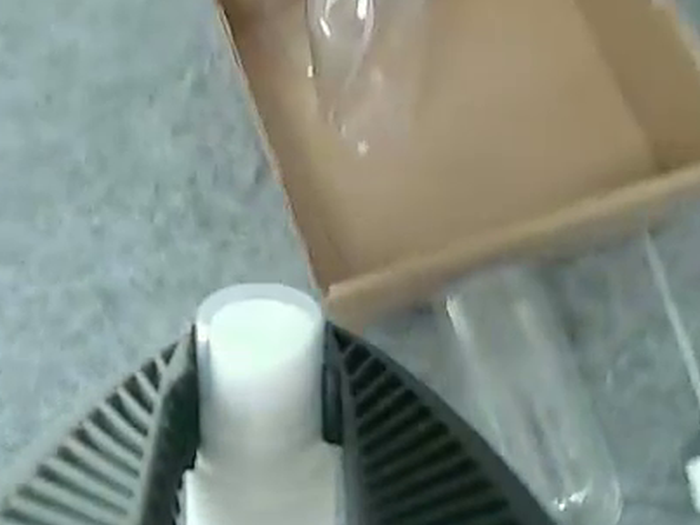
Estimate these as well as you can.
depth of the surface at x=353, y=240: about 33.2 centimetres
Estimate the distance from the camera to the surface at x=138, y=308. about 32.5 centimetres
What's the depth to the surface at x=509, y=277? about 32.3 centimetres
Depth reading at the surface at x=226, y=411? about 12.1 centimetres
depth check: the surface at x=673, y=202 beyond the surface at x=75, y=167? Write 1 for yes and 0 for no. 0
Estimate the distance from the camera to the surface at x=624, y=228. about 30.3 centimetres
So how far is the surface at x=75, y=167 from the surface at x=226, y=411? about 26.2 centimetres
